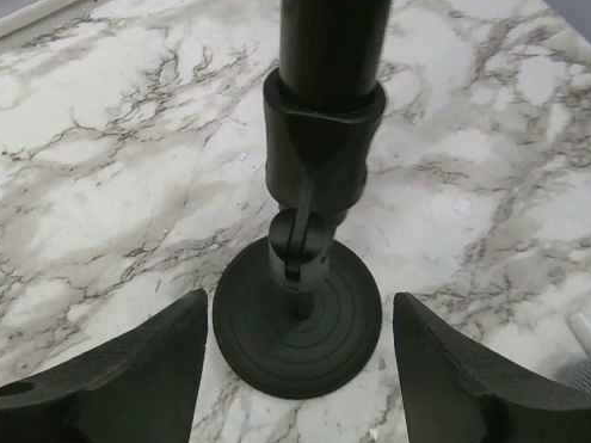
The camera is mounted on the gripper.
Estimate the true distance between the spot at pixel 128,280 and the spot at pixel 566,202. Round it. Close to 33 cm.
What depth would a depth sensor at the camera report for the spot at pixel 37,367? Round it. Roughly 30 cm from the viewpoint.
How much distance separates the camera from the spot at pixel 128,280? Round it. Estimated at 32 cm.
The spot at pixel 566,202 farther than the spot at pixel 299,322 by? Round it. 6 cm.
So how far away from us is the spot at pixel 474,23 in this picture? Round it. About 42 cm.
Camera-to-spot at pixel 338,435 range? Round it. It's about 29 cm away.
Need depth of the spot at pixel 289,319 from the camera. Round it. It's about 30 cm away.
